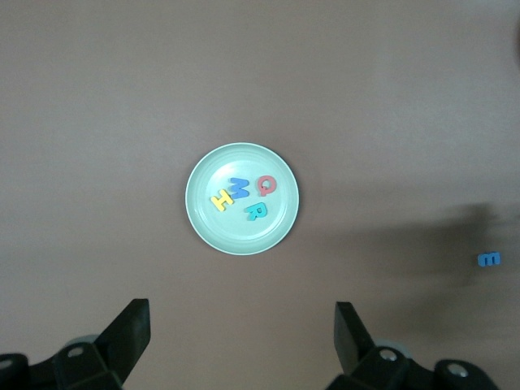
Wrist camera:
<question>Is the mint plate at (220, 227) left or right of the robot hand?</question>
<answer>Left, I think.</answer>
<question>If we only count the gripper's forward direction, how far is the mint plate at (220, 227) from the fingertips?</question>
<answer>Looks like 0.412 metres.</answer>
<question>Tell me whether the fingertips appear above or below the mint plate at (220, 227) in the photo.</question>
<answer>The fingertips appear below the mint plate at (220, 227) in the photo.</answer>
